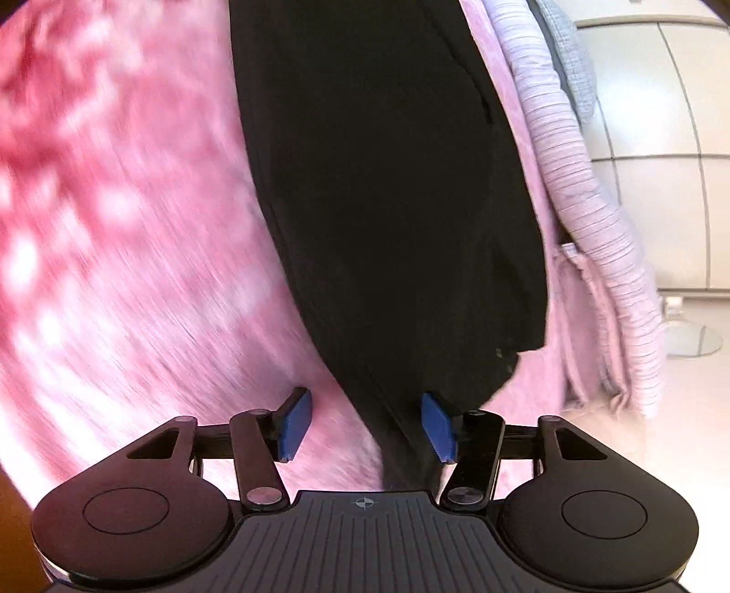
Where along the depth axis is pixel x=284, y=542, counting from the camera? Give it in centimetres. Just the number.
4.7

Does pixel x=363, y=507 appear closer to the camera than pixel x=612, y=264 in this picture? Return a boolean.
True

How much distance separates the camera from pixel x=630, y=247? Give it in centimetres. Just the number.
56.5

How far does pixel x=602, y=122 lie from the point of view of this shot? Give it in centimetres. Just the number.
59.9

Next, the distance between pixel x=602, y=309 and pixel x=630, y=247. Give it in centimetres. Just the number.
16.2

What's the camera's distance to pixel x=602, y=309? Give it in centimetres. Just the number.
62.9

